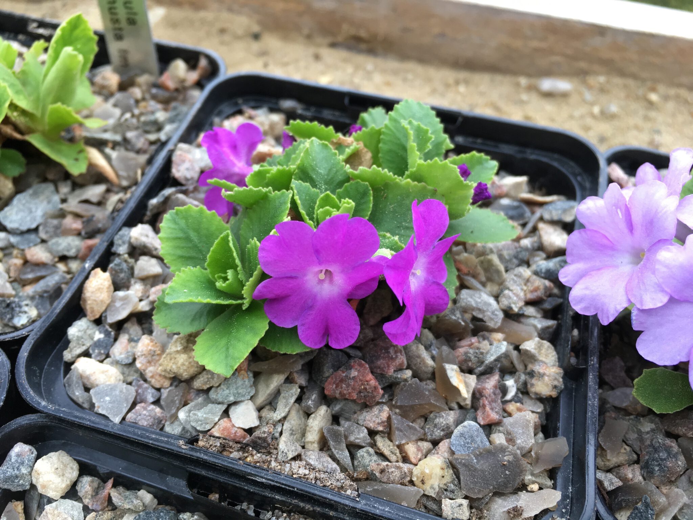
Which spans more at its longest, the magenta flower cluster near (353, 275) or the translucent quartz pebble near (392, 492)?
The magenta flower cluster.

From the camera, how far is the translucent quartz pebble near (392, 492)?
Roughly 16.5 cm.

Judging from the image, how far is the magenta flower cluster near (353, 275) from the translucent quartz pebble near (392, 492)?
Roughly 4.3 cm.

